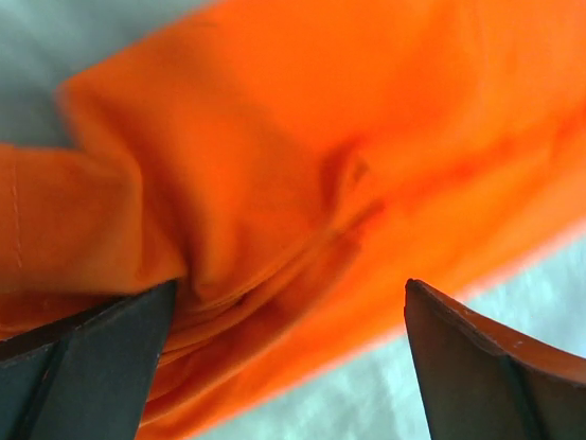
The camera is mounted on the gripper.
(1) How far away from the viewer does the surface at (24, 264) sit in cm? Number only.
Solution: 10.6
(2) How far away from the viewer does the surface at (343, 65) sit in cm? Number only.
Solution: 14.0
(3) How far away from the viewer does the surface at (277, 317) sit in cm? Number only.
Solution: 17.5
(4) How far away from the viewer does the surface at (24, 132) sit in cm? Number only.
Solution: 10.3
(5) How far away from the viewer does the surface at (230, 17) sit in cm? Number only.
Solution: 11.3
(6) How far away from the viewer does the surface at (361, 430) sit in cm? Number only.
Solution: 32.0
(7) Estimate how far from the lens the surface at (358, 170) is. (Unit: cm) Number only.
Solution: 16.5
